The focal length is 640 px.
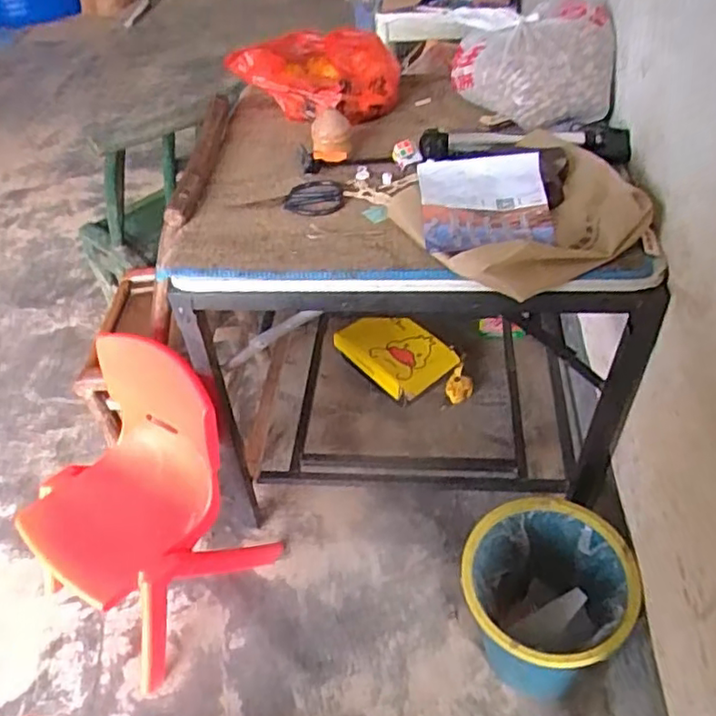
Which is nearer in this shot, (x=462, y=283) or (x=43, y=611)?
(x=462, y=283)

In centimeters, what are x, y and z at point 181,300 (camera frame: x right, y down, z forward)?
(-25.2, -8.2, 91.8)

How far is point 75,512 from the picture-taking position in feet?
3.739

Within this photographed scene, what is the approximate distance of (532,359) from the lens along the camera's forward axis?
1.551m

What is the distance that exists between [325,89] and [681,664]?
3.382ft

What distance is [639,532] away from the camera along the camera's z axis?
3.144ft

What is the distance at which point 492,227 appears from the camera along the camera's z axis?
2.958 ft

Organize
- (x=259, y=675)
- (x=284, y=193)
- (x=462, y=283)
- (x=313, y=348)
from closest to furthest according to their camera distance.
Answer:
(x=462, y=283)
(x=284, y=193)
(x=259, y=675)
(x=313, y=348)

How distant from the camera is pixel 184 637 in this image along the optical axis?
1.211m

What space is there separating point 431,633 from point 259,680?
1.043 ft

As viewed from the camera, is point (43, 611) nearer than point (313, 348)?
Yes

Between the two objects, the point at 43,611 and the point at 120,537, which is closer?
the point at 120,537

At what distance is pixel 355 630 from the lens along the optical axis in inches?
47.45

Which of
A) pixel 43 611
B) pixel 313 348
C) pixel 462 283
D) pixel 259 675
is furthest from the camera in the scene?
pixel 313 348

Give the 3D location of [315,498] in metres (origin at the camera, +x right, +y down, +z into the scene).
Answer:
(-0.092, 0.306, 1.403)

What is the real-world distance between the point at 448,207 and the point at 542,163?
0.165 m

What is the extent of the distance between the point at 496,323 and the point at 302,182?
0.846m

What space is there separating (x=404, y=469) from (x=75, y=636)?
27.91 inches

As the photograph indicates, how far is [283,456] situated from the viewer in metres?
1.505

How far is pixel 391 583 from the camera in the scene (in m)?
1.273

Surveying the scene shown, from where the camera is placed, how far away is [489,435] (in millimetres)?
1500

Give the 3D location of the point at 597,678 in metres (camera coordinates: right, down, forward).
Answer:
(0.410, 0.548, 1.103)

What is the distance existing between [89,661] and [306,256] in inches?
34.90
